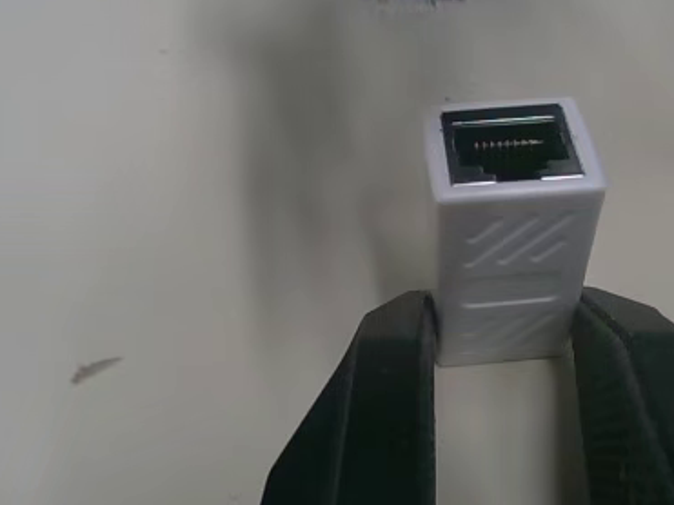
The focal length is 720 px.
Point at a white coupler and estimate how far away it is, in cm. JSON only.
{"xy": [513, 237], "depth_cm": 8.7}
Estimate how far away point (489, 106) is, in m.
0.092
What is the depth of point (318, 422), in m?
0.070
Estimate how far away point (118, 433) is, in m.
0.096
